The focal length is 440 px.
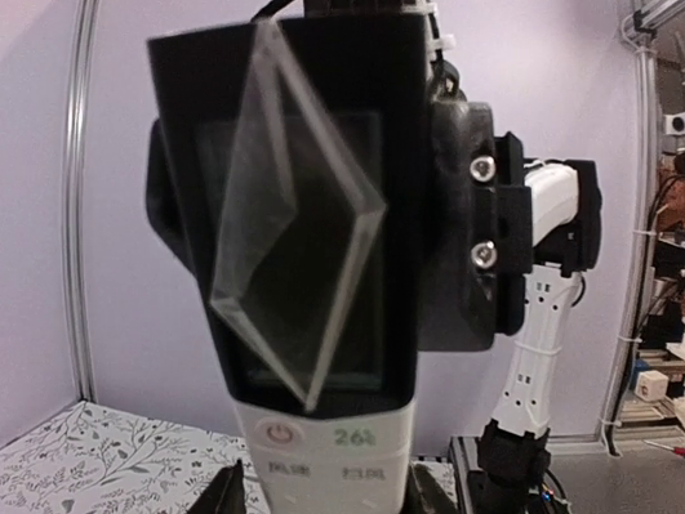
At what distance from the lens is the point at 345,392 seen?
61mm

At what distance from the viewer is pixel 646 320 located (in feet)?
2.05

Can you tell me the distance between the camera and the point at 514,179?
0.408 ft

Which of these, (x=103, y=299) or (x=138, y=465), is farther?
(x=103, y=299)

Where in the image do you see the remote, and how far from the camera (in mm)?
(325,473), 72 mm

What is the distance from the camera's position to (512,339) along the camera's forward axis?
695 millimetres

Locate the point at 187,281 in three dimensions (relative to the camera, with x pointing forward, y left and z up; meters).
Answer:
(0.736, 0.270, -0.043)

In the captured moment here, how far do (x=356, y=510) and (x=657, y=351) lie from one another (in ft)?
4.67

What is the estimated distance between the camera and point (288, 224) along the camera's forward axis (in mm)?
49

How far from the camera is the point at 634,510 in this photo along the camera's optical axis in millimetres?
464

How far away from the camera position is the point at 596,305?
2.148ft

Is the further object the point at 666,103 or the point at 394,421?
the point at 666,103

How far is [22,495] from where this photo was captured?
0.43 meters

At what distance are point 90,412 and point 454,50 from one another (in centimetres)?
90.2

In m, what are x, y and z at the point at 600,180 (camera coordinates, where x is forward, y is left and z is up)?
(0.631, -0.423, 0.125)

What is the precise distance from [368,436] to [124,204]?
2.606ft

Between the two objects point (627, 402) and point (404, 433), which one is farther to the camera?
point (627, 402)

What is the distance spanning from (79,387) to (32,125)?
52.6 centimetres
